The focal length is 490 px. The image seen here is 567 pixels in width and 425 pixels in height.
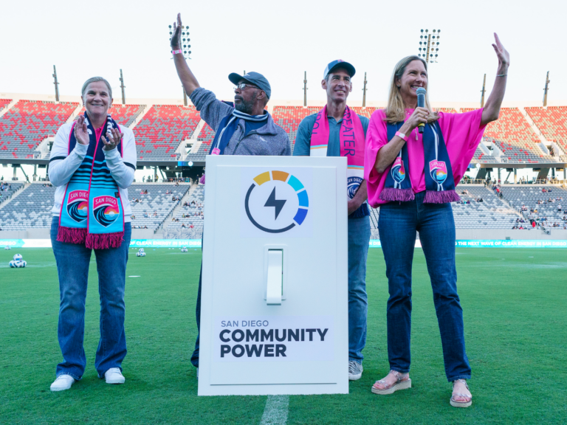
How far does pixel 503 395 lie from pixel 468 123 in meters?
1.38

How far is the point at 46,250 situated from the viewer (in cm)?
2231

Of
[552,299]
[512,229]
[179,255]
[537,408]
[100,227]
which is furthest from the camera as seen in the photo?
[512,229]

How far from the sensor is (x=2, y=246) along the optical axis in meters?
26.1

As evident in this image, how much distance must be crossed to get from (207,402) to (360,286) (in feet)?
3.63

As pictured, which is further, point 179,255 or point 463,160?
point 179,255

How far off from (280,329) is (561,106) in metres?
52.4

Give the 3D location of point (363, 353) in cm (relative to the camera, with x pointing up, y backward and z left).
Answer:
(-98, -341, -56)

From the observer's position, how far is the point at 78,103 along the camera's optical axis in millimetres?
47522

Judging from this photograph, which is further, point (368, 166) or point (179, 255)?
point (179, 255)

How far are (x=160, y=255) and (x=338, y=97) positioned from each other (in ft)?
51.5

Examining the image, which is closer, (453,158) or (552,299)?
(453,158)

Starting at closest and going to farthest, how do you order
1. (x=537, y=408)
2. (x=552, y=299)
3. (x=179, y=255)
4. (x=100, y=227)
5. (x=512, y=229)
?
(x=537, y=408)
(x=100, y=227)
(x=552, y=299)
(x=179, y=255)
(x=512, y=229)

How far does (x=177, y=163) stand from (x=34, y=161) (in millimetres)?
10729

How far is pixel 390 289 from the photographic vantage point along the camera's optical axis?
8.57ft

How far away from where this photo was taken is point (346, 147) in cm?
300

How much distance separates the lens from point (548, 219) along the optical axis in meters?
32.5

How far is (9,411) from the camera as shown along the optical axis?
7.49 ft

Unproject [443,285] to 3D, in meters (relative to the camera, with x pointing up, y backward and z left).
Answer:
(-0.37, -2.45, -0.81)

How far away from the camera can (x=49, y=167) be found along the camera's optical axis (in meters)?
2.72

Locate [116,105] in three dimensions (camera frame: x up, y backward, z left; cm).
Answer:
(997, -4681, 1559)

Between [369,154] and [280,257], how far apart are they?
1271 millimetres

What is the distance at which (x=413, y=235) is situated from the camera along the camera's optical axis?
2566mm
